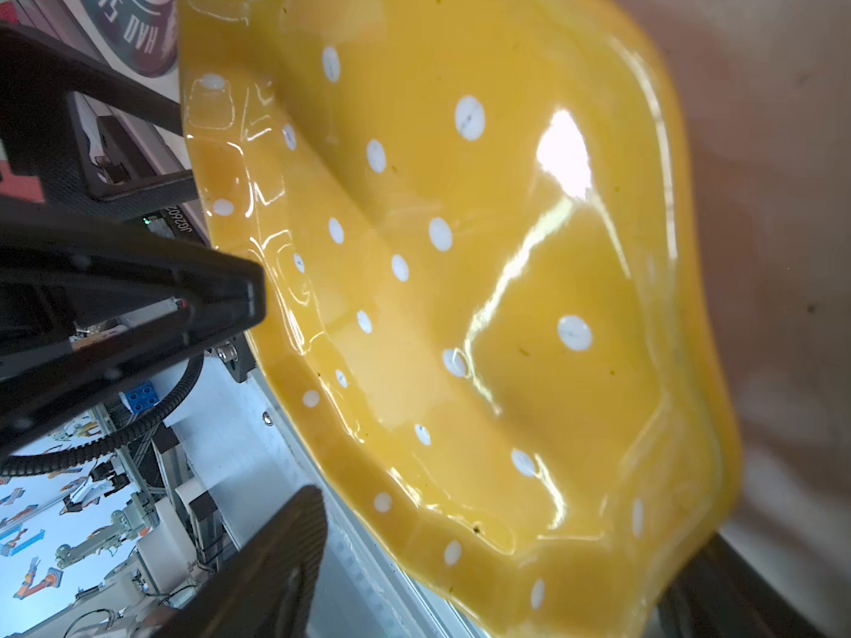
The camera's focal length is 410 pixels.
How far ahead along the tool axis is the yellow scalloped plate at [461, 241] from the TCP in cm? No need to be exact. Roughly 3 centimetres ahead of the tips.
Tell me the horizontal and vertical moves to align the end effector with the yellow scalloped plate at [461, 241]. (in cm) No need to be exact. That's 0 centimetres left and 5 centimetres up.
